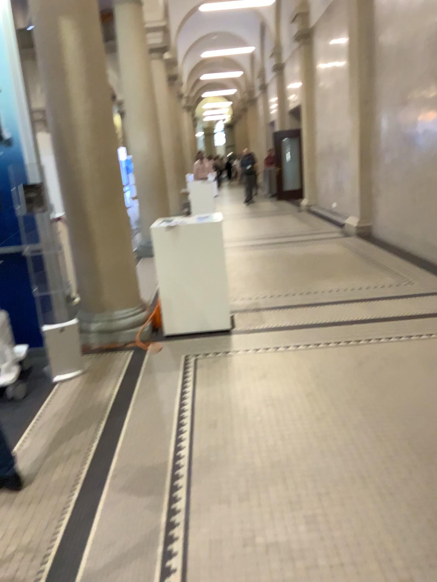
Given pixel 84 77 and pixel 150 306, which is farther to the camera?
pixel 150 306

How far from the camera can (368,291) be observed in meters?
4.88

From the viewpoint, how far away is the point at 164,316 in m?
4.22

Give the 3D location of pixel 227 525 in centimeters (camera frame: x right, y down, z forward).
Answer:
(3, 99, 202)

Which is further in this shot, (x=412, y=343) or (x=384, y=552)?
(x=412, y=343)

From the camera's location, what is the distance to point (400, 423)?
264 cm

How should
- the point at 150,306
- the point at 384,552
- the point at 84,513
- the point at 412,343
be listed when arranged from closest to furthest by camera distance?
the point at 384,552, the point at 84,513, the point at 412,343, the point at 150,306

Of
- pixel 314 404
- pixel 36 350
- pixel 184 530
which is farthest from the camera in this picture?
pixel 36 350

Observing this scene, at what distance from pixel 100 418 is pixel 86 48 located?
9.14 ft

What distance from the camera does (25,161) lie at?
3699 mm

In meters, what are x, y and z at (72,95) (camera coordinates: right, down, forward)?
(-1.14, -1.50, 3.72)

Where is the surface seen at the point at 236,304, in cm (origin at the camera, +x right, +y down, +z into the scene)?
(18, 16, 486)

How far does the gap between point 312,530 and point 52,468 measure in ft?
4.49

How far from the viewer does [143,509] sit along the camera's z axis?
2.16 meters

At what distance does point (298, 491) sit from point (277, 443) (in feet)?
1.27

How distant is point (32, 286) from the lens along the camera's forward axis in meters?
3.73

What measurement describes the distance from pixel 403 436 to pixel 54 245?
2708 mm

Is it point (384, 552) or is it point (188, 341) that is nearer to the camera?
point (384, 552)

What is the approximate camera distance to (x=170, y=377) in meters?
3.45

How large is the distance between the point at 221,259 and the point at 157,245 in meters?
0.55

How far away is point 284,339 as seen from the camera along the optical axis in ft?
13.2

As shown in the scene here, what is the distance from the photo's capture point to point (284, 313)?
458cm

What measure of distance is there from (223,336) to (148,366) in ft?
2.56
